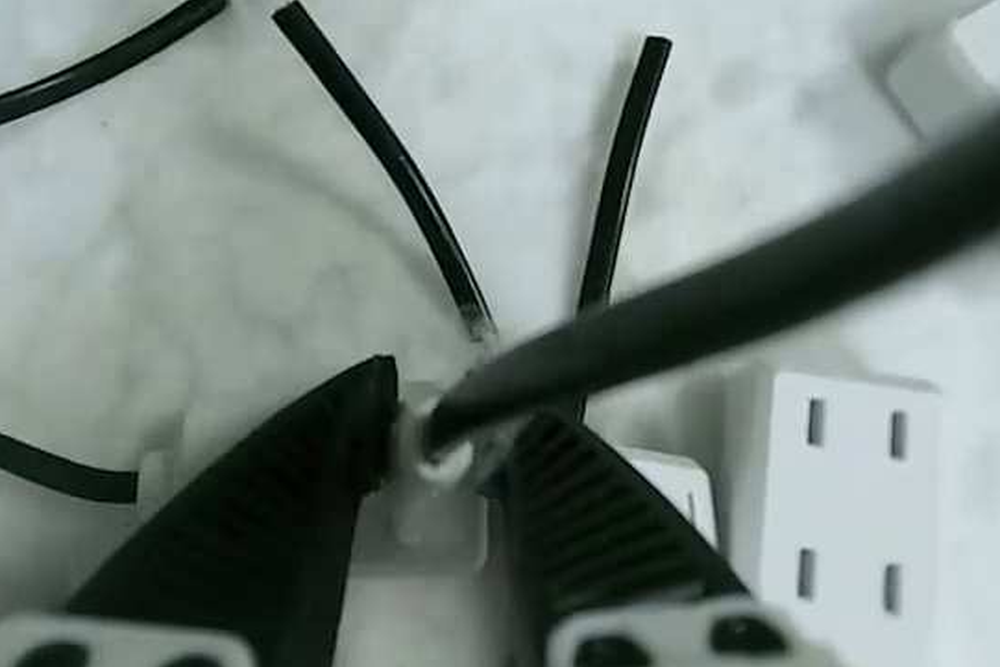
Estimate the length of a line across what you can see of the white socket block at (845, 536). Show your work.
True size ≈ 3.1 cm
Endpoints: (722, 533), (936, 539)
Size in the image = √((936 − 722)² + (539 − 533)²) = 214 px
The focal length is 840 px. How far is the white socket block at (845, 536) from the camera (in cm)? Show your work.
Distance = focal length × true size / size in the image = 840 × 3.1 / 214 = 12.2 cm
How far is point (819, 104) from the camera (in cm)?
16.0
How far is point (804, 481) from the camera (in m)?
0.13
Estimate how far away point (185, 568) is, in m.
0.09
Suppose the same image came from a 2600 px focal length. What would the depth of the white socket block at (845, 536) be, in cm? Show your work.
Distance = focal length × true size / size in the image = 2600 × 3.1 / 214 = 37.7 cm
